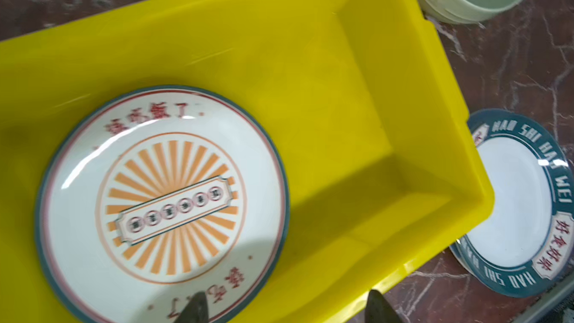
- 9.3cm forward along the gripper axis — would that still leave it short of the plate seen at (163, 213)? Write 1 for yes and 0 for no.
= 1
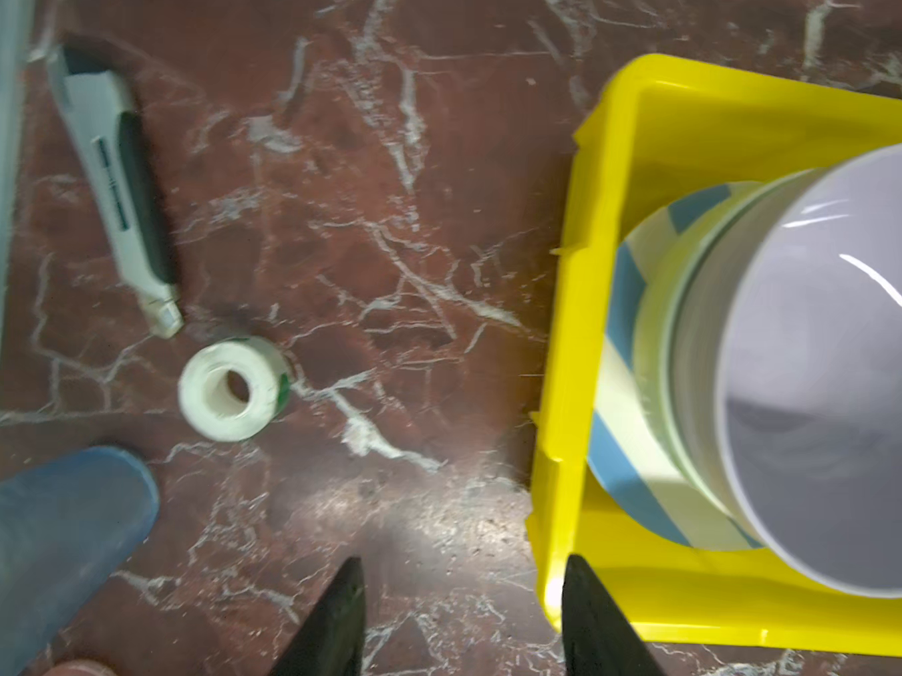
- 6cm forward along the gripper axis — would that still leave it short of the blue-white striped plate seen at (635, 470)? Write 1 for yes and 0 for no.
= 1
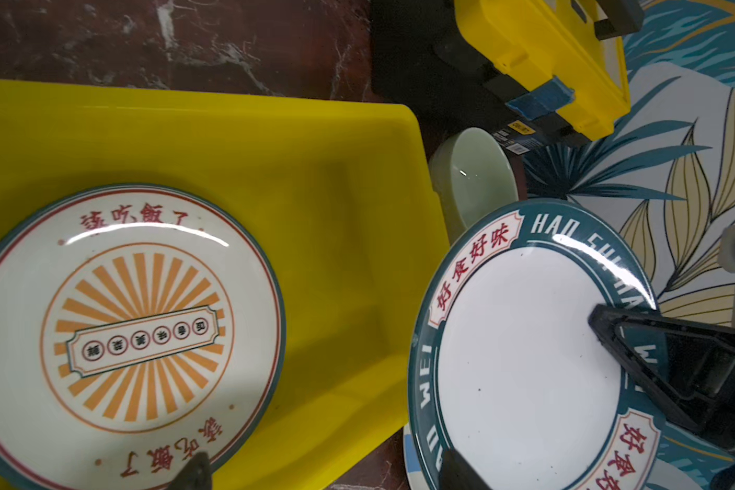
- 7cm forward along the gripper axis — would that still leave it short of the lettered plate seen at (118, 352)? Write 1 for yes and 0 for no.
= 1
